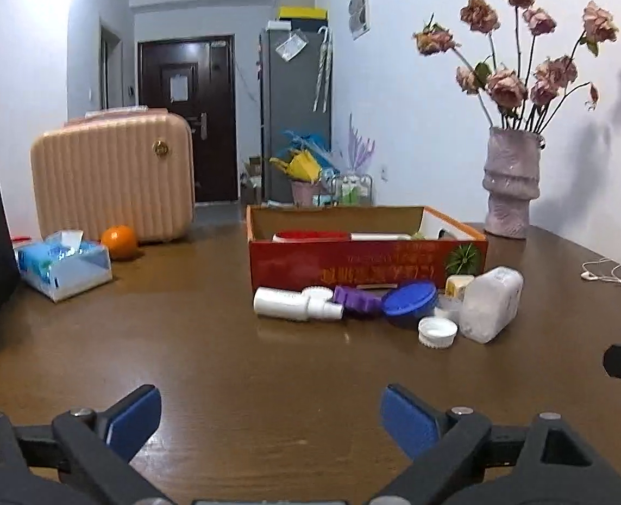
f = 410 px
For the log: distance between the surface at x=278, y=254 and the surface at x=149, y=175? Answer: 13 in.
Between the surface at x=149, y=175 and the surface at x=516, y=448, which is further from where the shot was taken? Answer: The surface at x=149, y=175.
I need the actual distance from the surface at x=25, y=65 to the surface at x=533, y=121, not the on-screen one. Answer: 122 in.
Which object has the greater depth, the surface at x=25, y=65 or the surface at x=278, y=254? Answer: The surface at x=25, y=65.
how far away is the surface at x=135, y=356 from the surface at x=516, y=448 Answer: 14 in.
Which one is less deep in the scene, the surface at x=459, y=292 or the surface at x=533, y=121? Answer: The surface at x=459, y=292.
